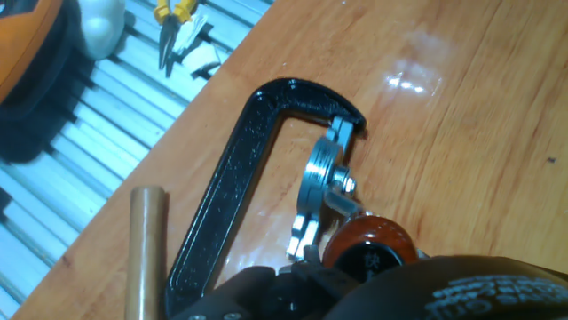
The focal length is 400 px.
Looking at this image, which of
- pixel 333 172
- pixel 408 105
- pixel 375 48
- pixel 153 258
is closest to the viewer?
pixel 333 172

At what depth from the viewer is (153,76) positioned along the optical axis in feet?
1.671

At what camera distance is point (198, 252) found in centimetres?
40.7

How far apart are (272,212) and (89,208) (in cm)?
20.7

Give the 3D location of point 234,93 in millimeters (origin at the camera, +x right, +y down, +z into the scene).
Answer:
(-67, -82, 488)

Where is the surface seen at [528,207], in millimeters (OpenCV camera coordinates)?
(242, 46, 409)

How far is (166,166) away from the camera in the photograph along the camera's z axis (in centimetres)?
46.1

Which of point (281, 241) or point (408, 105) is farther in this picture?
point (408, 105)

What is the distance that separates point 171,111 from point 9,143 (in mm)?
202

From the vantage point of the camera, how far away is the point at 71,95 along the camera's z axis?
0.510 m

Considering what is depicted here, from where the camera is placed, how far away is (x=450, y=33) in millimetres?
492

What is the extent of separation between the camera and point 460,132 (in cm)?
44.5

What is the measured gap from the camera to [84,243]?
1.429 feet

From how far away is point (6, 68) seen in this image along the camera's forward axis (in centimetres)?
40.1

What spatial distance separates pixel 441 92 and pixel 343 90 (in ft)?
0.366

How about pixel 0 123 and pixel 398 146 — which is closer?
pixel 398 146

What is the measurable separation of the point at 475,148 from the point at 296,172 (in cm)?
19.5

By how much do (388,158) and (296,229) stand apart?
0.445ft

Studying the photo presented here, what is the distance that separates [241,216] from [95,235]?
0.528 ft

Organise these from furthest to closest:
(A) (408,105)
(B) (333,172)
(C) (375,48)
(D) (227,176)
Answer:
(C) (375,48) → (A) (408,105) → (D) (227,176) → (B) (333,172)

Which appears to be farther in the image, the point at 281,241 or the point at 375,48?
the point at 375,48

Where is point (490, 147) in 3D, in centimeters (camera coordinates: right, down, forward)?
(21.7, -1.6, 43.6)

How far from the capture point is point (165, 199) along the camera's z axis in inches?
17.43
